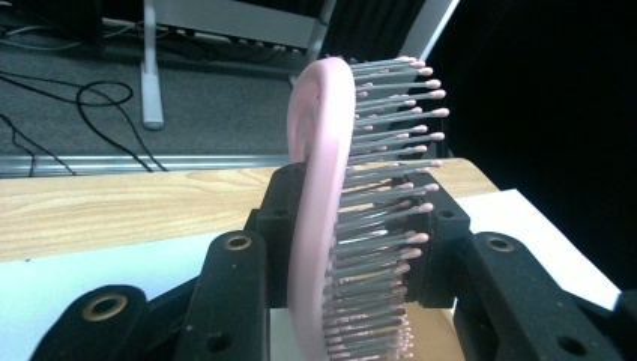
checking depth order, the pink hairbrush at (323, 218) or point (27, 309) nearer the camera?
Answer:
pink hairbrush at (323, 218)
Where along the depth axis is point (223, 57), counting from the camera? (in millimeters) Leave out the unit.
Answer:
1779
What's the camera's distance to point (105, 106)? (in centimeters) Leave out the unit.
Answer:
123.3
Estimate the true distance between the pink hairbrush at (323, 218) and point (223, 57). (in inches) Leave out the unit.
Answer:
75.3
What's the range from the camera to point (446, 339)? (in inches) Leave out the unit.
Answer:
6.7
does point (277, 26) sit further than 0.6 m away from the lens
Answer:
yes
